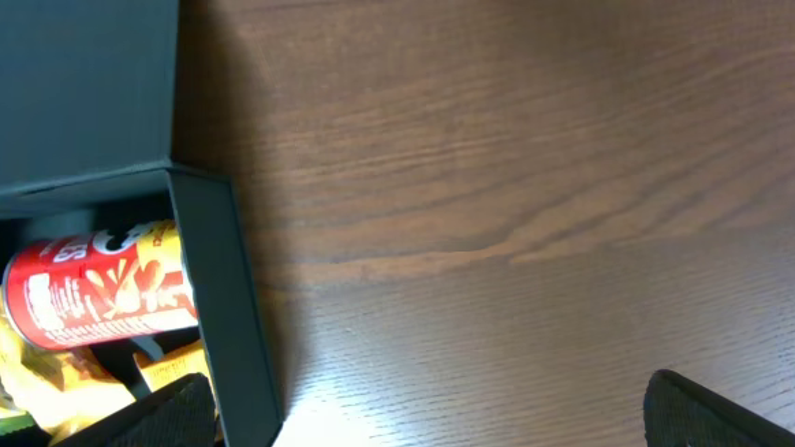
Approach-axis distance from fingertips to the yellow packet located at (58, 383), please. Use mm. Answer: roughly 126 millimeters
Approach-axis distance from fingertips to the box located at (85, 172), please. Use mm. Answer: roughly 134 millimeters
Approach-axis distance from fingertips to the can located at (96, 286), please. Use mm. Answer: roughly 115 millimeters
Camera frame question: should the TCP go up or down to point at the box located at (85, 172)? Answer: up
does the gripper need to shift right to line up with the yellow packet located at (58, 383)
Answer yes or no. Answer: no
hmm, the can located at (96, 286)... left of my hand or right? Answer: left
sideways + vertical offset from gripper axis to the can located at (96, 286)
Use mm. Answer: left: 161 millimeters, down: 37 millimeters
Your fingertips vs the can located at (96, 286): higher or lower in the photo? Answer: lower
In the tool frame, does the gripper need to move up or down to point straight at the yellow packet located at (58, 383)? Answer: down
